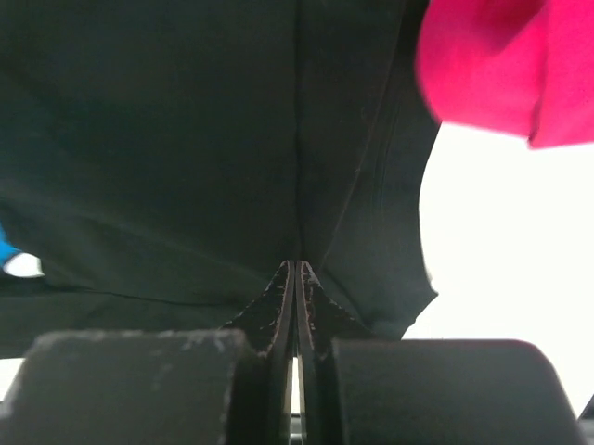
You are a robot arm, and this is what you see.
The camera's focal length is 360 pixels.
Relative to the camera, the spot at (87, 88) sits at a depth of 19.2 cm.
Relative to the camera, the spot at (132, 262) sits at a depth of 26.6 cm.
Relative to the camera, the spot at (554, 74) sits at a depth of 13.7 cm.
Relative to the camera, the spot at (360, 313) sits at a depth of 27.1 cm.
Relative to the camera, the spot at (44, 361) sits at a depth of 3.3 cm.
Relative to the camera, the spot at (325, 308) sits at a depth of 9.6 cm.
